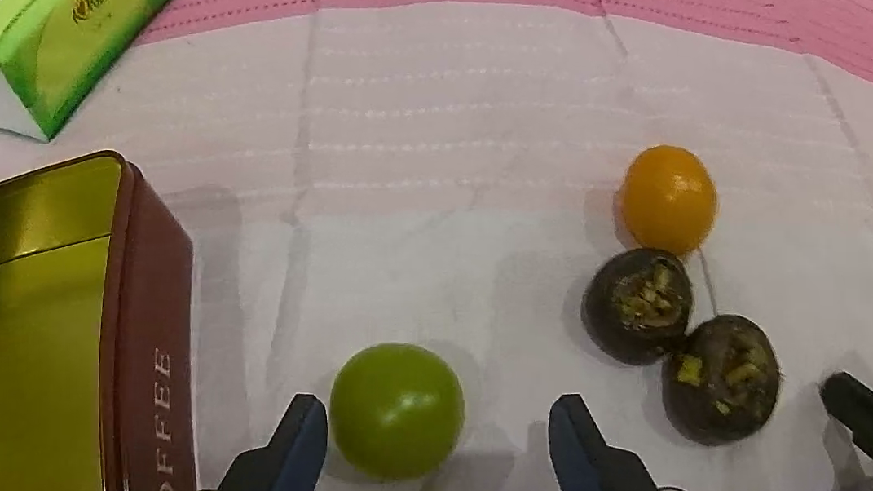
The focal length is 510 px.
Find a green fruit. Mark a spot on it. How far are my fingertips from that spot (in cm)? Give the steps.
Where the fingertips would meet: pixel (439, 407), depth ≈ 13.1 cm
Green fruit: pixel (395, 397), depth ≈ 12.1 cm
Forward = object depth - fingertip depth = 12.1 - 13.1 = -1.0 cm
Right of the fingertips ≈ -1.1 cm
Down from the fingertips ≈ -0.5 cm
Distance = √(forward² + right² + down²) = √((-1.0)² + (-1.1)² + (-0.5)²) = 1.6 cm
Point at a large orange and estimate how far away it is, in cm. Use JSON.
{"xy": [667, 195], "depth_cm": 15.3}
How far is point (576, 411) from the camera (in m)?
0.10
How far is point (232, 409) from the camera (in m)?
0.15
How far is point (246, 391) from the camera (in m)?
0.15
